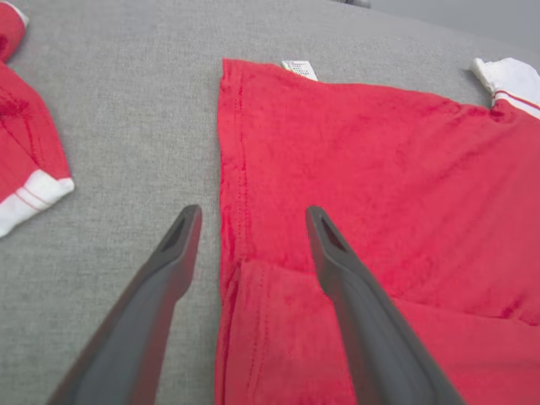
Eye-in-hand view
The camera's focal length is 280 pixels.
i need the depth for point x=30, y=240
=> 14.2 cm
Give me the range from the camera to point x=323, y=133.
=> 20.4 cm
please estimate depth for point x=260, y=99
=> 20.3 cm
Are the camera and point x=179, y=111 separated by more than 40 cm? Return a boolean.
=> false
